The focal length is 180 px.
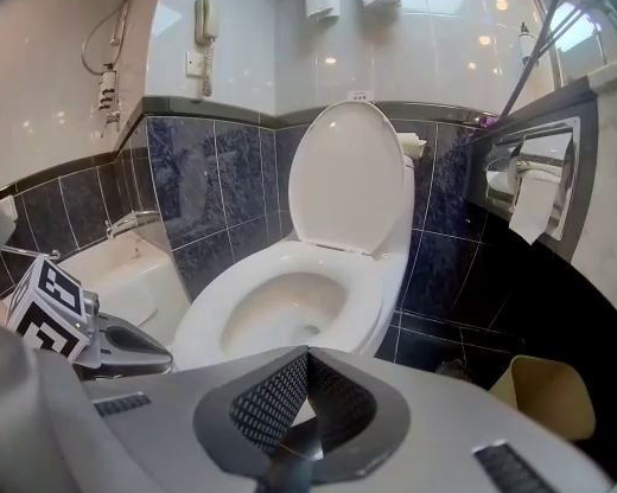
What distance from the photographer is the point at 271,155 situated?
2.648 feet

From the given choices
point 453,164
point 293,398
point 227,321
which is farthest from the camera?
point 453,164

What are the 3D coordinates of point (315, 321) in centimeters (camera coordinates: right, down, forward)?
(2.0, 22.7, 51.2)

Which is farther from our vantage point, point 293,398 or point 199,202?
point 199,202

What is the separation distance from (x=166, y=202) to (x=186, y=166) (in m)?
0.13

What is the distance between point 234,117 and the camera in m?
0.58

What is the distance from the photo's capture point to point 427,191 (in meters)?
0.58

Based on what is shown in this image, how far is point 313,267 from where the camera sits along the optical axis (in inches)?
18.84

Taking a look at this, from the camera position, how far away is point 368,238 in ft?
1.57

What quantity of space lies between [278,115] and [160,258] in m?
0.79

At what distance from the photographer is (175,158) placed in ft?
1.46

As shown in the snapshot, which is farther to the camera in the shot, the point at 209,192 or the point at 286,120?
the point at 286,120

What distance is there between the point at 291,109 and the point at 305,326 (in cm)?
89.0

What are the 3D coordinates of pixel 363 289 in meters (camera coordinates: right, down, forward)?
(0.112, 0.087, 0.347)

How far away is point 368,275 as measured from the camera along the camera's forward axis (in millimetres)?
382

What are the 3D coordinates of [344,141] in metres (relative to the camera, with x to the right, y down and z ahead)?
(0.105, -0.307, 0.481)

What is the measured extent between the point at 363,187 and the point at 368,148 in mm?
112

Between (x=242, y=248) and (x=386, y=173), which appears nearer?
(x=386, y=173)

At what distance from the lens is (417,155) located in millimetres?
492

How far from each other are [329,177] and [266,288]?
1.205 ft

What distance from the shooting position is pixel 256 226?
0.83 meters

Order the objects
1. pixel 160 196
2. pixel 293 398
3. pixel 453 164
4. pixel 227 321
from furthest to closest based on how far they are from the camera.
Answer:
pixel 453 164, pixel 160 196, pixel 227 321, pixel 293 398

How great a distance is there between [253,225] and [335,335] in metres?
0.67
